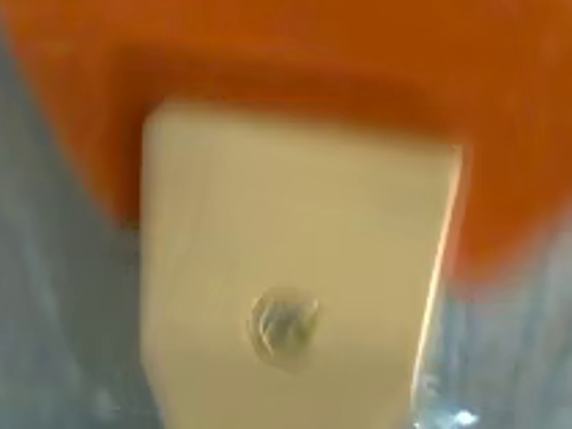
closer to camera (point (537, 348) vs point (255, 168)) - Point (255, 168)
point (165, 17) depth estimate - 11.0cm
point (61, 105)–point (537, 348) distance - 8.5cm
point (266, 301) depth (from camera) - 11.5cm
lens-to-point (524, 15) distance - 10.8cm
point (266, 45) observed depth - 11.1cm
